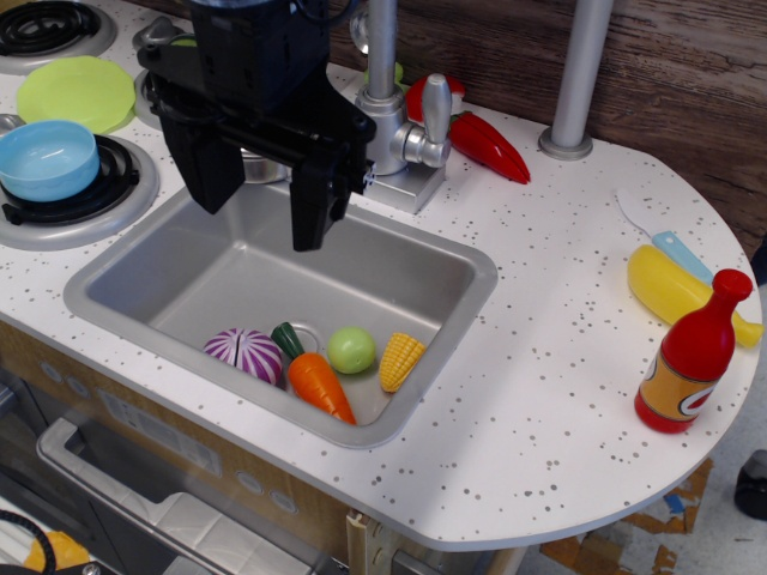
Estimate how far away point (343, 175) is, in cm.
27.3
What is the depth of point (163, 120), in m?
0.287
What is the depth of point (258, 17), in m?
0.232
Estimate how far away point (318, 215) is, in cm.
28.2
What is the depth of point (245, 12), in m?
0.226
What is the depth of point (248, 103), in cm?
26.1
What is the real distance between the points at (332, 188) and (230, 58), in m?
0.060
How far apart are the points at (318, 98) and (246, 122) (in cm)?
3.5
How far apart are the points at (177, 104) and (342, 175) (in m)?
0.073
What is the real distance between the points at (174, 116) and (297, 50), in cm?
5.8
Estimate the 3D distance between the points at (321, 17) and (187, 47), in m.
0.057
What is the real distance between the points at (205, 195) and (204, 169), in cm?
1.3
